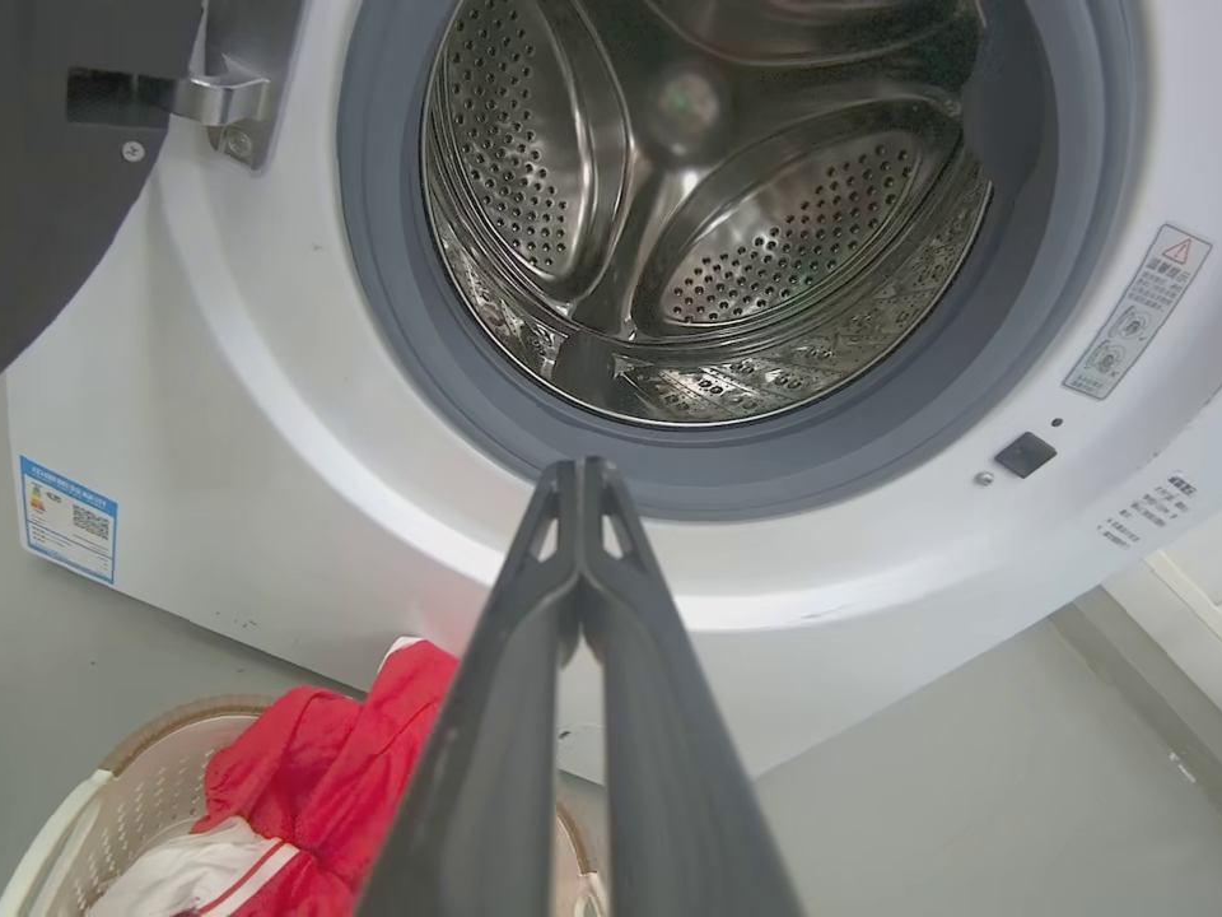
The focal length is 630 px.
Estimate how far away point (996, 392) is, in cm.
31.3
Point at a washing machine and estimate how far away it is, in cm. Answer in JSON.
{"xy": [656, 182], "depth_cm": 64.0}
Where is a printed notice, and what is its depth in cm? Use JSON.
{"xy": [1176, 256], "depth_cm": 26.3}
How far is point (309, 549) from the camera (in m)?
0.422
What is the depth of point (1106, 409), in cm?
31.1
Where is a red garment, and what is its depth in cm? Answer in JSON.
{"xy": [311, 774], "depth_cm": 38.9}
